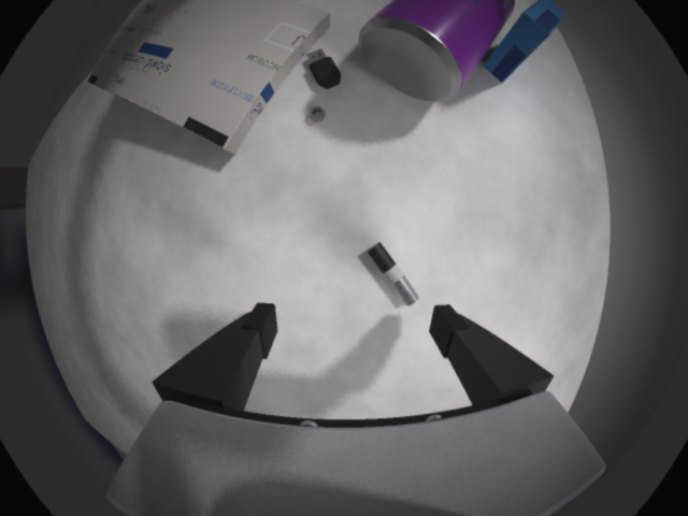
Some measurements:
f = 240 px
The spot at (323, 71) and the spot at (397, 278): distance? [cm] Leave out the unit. 14.7
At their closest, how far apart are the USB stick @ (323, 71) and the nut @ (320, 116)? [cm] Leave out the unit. 1.5
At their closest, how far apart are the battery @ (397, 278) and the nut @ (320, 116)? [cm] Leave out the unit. 8.9
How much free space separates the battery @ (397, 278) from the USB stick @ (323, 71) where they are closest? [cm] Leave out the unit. 11.1
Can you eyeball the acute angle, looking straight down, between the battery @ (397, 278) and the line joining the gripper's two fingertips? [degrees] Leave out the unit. 51
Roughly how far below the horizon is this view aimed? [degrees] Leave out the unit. 79
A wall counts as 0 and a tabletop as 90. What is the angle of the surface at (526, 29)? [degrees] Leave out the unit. 0
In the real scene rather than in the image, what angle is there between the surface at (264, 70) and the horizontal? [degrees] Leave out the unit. 11
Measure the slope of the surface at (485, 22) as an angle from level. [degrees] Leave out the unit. 45
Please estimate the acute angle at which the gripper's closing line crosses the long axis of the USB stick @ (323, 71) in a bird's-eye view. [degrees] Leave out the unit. 66
